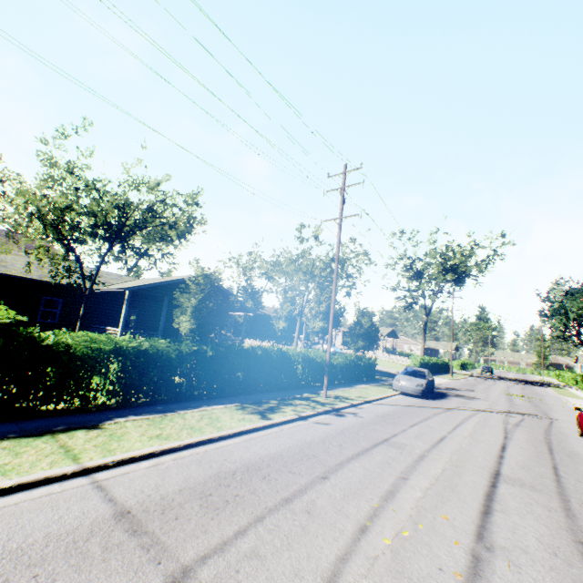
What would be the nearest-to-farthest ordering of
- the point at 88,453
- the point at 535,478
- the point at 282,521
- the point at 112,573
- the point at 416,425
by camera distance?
the point at 112,573, the point at 282,521, the point at 88,453, the point at 535,478, the point at 416,425

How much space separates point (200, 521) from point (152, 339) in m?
7.62

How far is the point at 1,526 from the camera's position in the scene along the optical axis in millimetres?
3541

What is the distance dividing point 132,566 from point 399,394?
17.3 metres

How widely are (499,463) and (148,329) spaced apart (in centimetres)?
2370

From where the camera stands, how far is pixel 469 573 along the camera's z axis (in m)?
3.59

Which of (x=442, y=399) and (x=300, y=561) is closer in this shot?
(x=300, y=561)

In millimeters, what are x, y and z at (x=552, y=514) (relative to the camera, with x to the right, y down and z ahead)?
(4753, 4056, 5309)

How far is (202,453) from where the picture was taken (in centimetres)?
630

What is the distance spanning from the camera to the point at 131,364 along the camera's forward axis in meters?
8.91

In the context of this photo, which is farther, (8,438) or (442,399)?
(442,399)

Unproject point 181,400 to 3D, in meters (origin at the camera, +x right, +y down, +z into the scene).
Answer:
(-3.77, 3.74, 10.02)

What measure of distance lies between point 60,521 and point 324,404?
9.67 m

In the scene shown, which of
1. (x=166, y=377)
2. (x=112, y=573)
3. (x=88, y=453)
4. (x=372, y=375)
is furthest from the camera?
(x=372, y=375)

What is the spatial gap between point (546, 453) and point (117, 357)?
13.4 meters

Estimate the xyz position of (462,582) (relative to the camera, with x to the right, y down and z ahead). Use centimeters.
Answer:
(201, 343, 344)

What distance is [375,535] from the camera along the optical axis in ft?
13.6

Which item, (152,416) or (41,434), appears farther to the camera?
(152,416)

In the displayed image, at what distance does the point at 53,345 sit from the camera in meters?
7.42

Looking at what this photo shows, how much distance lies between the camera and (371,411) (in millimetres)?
12336

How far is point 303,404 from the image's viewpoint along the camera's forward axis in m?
11.6

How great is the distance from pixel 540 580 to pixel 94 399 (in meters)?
9.74

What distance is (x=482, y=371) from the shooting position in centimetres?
6147
